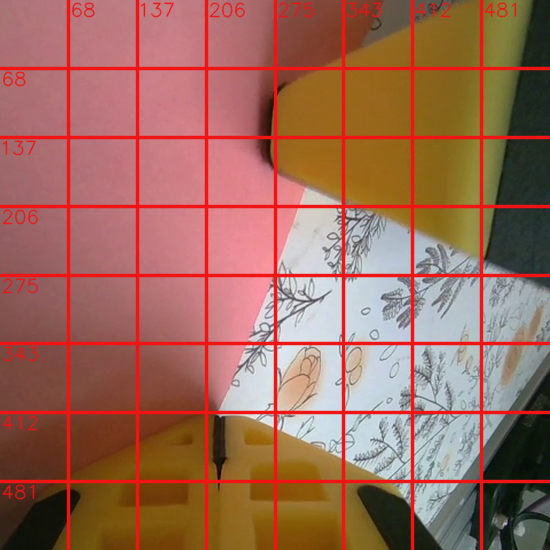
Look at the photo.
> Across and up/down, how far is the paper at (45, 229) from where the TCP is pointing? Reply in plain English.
Jog 24 mm to the left and 51 mm up.
